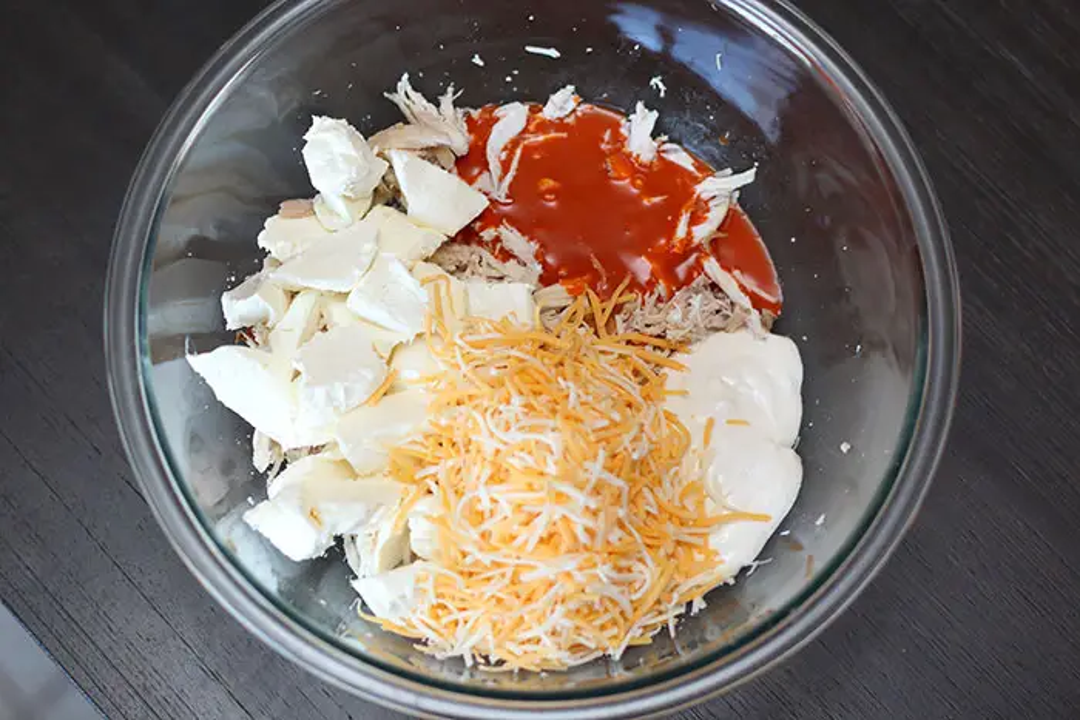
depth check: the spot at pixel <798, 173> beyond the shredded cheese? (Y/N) Y
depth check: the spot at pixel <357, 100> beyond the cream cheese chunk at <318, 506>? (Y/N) Y
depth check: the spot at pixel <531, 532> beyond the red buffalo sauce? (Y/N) N
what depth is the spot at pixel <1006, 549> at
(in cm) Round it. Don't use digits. Forty-four centimetres
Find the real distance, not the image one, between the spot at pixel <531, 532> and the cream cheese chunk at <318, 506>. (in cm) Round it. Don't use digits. Six centimetres
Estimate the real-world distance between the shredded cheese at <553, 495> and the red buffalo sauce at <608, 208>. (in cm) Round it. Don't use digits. Ten centimetres
